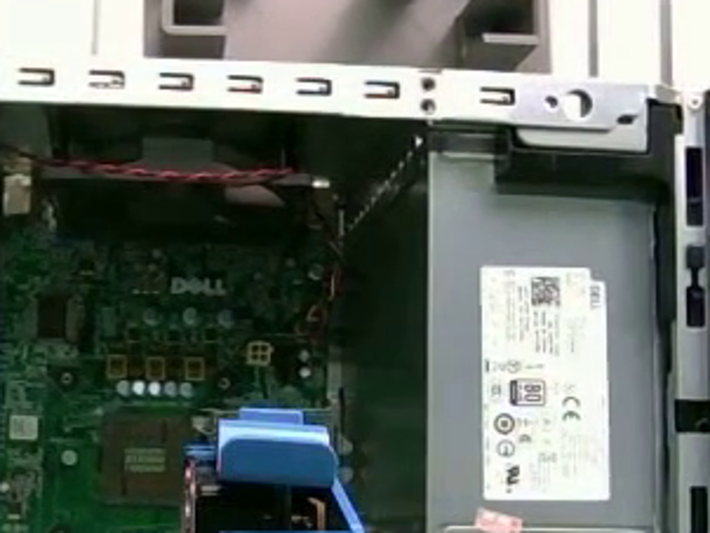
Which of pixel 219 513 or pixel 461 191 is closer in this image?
pixel 219 513

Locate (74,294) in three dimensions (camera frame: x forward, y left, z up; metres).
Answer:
(0.430, 0.133, -0.013)

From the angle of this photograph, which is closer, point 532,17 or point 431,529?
point 431,529

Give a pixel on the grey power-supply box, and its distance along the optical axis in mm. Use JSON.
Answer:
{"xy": [541, 402], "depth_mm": 318}

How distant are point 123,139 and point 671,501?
0.215 metres

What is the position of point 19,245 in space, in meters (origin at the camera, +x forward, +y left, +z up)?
(0.429, 0.159, 0.011)

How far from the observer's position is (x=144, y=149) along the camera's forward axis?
307 millimetres

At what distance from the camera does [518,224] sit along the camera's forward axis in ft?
1.083

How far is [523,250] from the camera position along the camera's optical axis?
328mm

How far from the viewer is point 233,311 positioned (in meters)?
0.444

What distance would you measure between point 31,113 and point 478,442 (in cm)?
18.0

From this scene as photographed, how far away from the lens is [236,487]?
0.127 metres

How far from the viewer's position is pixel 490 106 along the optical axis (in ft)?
1.046

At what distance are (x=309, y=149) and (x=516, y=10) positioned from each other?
193 millimetres

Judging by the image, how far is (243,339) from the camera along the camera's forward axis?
44.2cm

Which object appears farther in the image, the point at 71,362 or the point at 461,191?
the point at 71,362

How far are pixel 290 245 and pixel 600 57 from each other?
0.198 m

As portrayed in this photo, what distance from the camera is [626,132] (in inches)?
12.95
